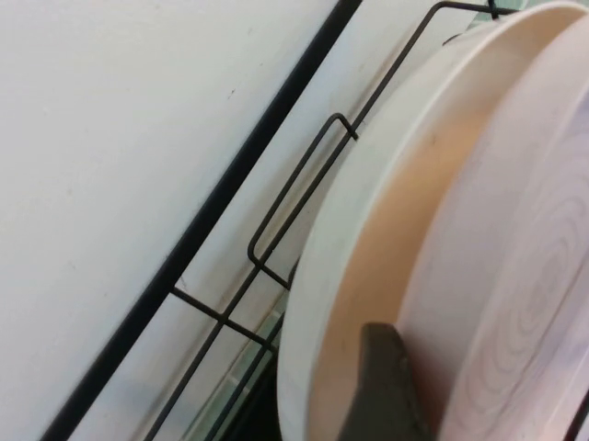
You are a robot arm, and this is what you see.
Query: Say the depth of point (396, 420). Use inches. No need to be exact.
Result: 3 inches
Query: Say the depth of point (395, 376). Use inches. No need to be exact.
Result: 4 inches
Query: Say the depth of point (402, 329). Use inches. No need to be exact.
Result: 4 inches
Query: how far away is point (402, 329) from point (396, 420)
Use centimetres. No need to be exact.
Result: 3 centimetres
